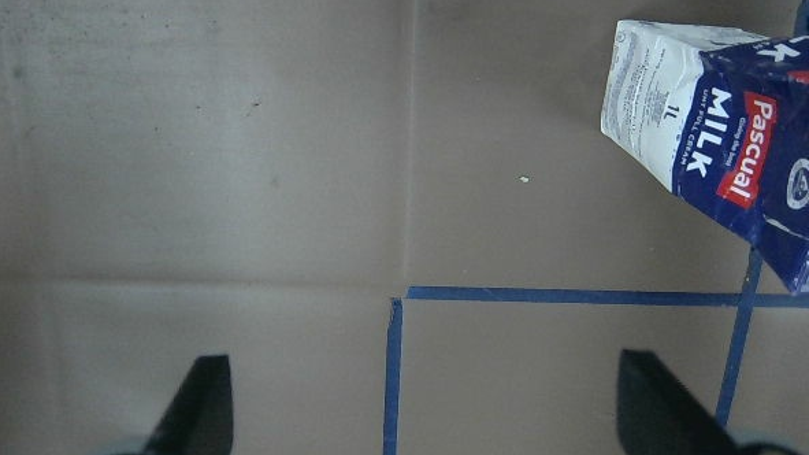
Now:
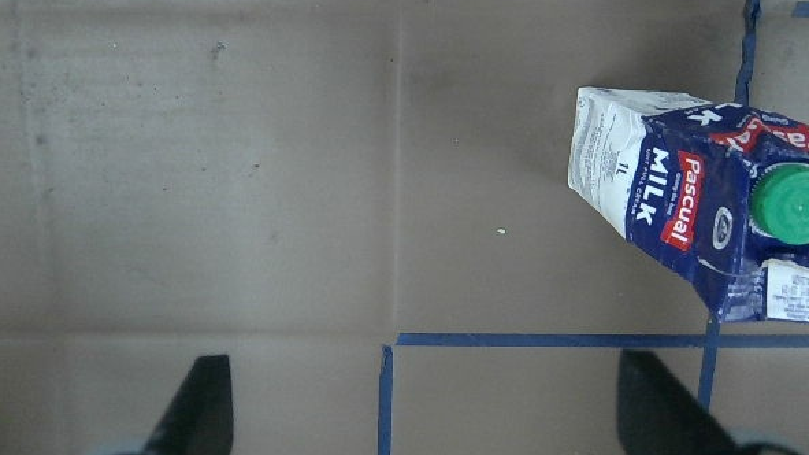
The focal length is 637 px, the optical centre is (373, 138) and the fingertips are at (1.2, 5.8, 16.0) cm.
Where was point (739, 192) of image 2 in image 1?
out of view
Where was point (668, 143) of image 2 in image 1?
[732, 82]
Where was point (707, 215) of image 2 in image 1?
[778, 168]
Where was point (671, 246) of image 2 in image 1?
[729, 201]
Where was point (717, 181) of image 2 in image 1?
[797, 127]
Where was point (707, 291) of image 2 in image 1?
[776, 256]
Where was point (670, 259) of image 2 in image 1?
[727, 217]
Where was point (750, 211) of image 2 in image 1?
out of view
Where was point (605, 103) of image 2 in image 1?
[652, 37]
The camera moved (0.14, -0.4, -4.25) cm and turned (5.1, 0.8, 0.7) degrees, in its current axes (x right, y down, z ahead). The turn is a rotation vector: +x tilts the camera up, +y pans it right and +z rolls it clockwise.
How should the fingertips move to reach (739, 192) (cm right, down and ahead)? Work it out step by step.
Same point in image 1: out of view, so can't triangulate
Estimated depth ≈ 25.3 cm
Right of the camera = (x − centre x) × depth ÷ focal length = (739 − 373) × 25.3 ÷ 637 = 14.5 cm
Down from the camera = (y − centre y) × depth ÷ focal length = (192 − 138) × 25.3 ÷ 637 = 2.1 cm
From the fingertips = (right, down, depth) − fingertips = (14.5, 2.1, 25.3) − (1.2, 5.8, 16.0) = (13.3, -3.7, 9.3) cm
Is that point where the fingertips would close? no
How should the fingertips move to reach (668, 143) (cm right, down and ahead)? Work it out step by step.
Same point in image 1: (732, 82)
Lens distortion: small
Corrected for the turn = (732, 82) rotated by (-5.1, -0.8, -0.7) degrees = (719, 135)
Parallax in x = 719 − 668 = 51 px
Pixels from centre = 719 − 373 = 346 px
Depth = (focal length × move right − pixels from centre × move ahead) ÷ parallax = (637 × 0.14 − 346 × (-4.25)) ÷ 51 = (89.18 − (-1470.5)) ÷ 51 = 1559.68 ÷ 51 = 30.6 cm
Right of the camera = (x − centre x) × depth ÷ focal length = (668 − 373) × 30.6 ÷ 637 = 14.2 cm
Down from the camera = (y − centre y) × depth ÷ focal length = (143 − 138) × 30.6 ÷ 637 = 0.2 cm
From the fingertips = (right, down, depth) − fingertips = (14.2, 0.2, 30.6) − (1.2, 5.8, 16.0) = (13.0, -5.6, 14.6) cm
Is that point where the fingertips would close? no
